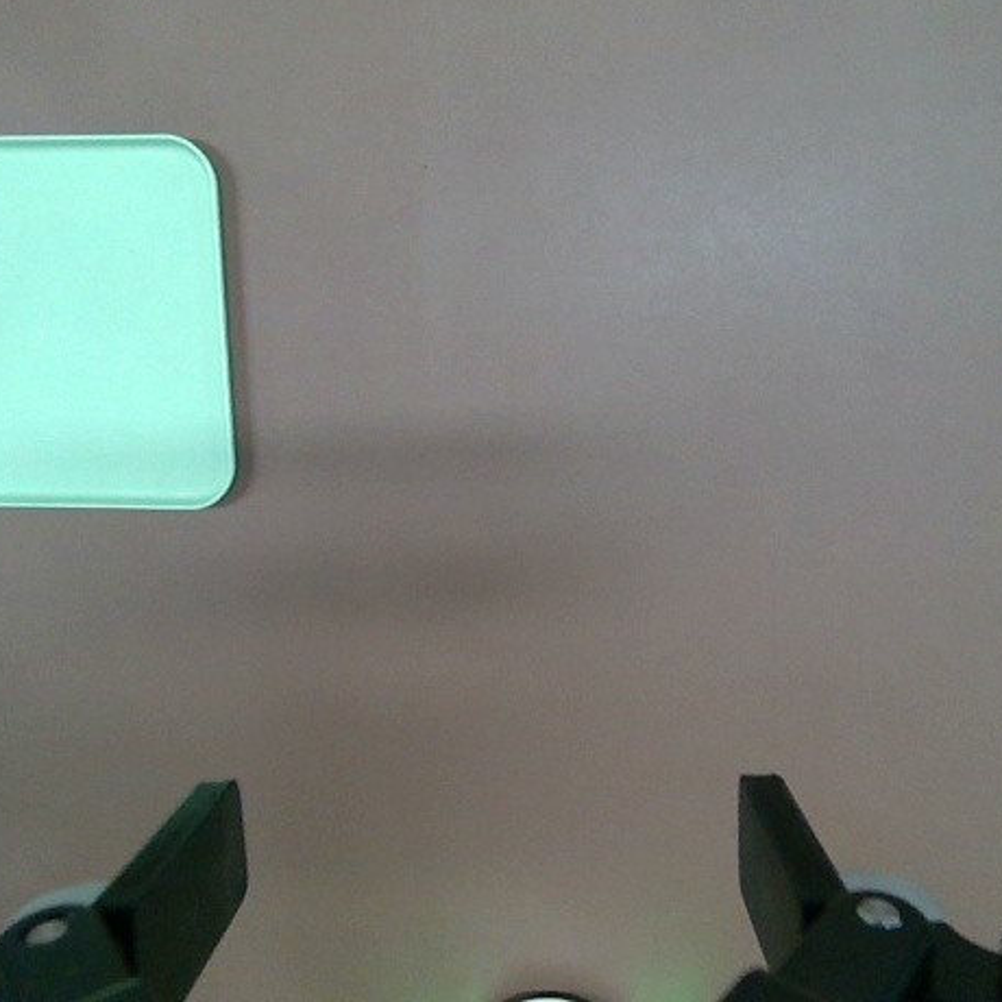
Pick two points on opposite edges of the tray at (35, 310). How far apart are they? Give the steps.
Actual span ≈ 26.7 cm
Opposite edges: (40, 138), (40, 506)
Span in the image = 506 - 138 = 368 px
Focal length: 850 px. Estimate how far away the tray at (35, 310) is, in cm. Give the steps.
Depth = focal length · actual span / span in the image = 850 · 26.7 / 368 = 61.7 cm
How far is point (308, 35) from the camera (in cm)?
56.6
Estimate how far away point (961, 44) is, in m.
0.542
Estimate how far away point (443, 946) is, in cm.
70.0
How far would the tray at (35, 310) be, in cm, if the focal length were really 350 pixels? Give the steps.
Depth = focal length · actual span / span in the image = 350 · 26.7 / 368 = 25.4 cm
